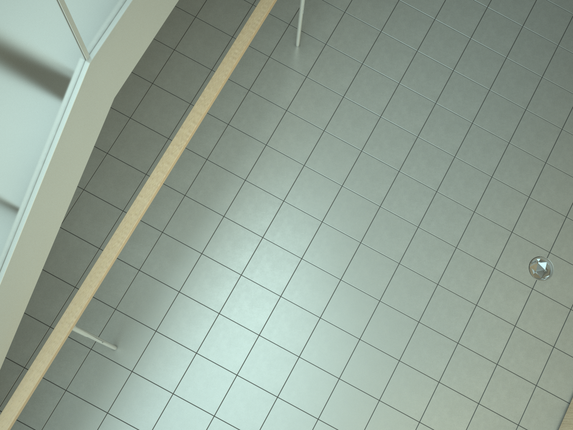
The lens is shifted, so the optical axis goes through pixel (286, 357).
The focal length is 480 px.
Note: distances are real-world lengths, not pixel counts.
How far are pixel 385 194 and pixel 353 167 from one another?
1.03 ft

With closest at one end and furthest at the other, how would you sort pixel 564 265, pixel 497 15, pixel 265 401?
pixel 265 401
pixel 564 265
pixel 497 15

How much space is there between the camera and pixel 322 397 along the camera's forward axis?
3343mm

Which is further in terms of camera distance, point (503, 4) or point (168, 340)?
point (503, 4)

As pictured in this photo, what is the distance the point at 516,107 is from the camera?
3726mm

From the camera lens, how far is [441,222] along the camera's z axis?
357 cm

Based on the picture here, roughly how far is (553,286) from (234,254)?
2389mm

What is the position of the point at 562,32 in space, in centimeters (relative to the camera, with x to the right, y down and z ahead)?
(222, -262, 384)

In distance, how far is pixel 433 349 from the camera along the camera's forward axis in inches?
135

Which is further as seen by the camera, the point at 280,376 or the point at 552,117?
the point at 552,117

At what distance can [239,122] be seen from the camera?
356cm

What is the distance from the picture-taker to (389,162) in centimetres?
360

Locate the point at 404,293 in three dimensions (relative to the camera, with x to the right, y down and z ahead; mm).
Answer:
(866, -466, 3477)

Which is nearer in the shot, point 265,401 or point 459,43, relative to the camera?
point 265,401

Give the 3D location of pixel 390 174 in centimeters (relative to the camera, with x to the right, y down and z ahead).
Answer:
(79, -138, 359)

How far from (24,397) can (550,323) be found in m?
3.49

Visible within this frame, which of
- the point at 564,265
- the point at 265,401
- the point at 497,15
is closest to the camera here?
the point at 265,401

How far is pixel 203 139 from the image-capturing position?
11.6ft

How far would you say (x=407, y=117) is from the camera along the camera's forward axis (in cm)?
365

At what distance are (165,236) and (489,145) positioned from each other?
257 centimetres

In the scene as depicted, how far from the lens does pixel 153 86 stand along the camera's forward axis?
3.56 meters

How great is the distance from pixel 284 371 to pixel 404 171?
69.8 inches

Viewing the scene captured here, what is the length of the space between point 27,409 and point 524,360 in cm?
350
